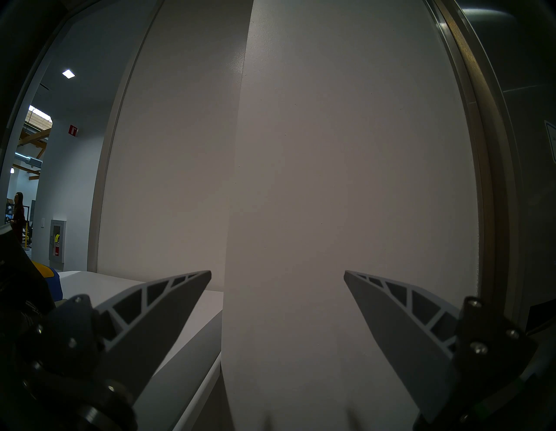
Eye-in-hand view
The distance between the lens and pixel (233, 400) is 0.196 m.
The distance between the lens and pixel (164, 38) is 0.564 m.
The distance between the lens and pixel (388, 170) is 0.218 m.
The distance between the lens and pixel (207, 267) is 0.487 m.
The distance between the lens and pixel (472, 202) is 0.213 m.
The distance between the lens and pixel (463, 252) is 0.206 m.
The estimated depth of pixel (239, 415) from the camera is 0.193 m.
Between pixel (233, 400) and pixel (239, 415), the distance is 0.021 m.
